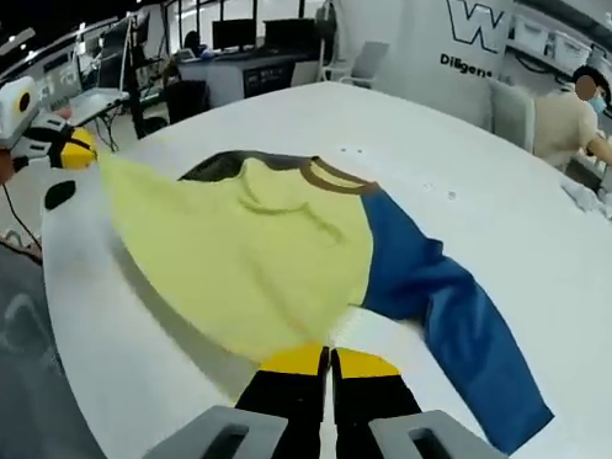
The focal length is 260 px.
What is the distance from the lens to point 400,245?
31.3 cm

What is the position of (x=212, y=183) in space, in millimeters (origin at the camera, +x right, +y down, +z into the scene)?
(-151, -73, 395)

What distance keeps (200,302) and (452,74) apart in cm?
265.8

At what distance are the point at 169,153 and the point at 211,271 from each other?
1.250 feet

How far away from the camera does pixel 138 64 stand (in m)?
2.063

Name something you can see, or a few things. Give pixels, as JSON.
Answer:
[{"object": "big white table", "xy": [554, 252]}]

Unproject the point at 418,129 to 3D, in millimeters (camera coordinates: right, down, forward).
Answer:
(307, -278, 636)

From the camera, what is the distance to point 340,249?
0.302 meters

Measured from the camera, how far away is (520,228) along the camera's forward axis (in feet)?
1.145

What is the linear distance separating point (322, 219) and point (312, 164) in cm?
15.6

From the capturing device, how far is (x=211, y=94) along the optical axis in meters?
2.189

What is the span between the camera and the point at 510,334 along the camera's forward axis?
0.701 feet

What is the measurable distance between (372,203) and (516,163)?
0.564m

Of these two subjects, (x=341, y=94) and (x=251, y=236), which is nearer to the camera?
(x=251, y=236)

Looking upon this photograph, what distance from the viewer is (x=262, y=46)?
2.742 meters

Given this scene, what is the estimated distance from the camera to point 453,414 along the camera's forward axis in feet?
0.537

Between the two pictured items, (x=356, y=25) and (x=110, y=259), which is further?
(x=356, y=25)

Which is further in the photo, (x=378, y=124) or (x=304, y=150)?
(x=378, y=124)
